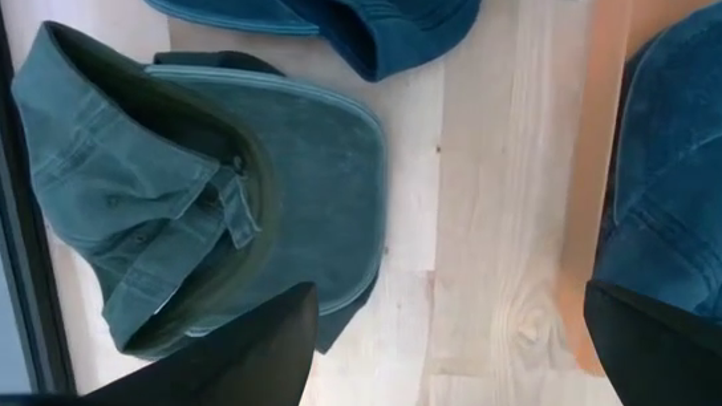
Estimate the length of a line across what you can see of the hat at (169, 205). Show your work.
True span ≈ 21.2 cm
Opposite edges: (32, 173), (379, 255)
Span in pixels = sqrt((379 - 32)^2 + (255 - 173)^2) = 357 px
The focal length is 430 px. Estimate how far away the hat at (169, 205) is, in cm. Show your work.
Depth = focal length * true span / span in pixels = 430 * 21.2 / 357 = 25.5 cm
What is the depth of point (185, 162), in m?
0.23
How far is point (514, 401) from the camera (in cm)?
36.0
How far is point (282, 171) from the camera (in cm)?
27.6
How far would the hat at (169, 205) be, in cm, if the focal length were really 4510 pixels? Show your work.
Depth = focal length * true span / span in pixels = 4510 * 21.2 / 357 = 267.8 cm
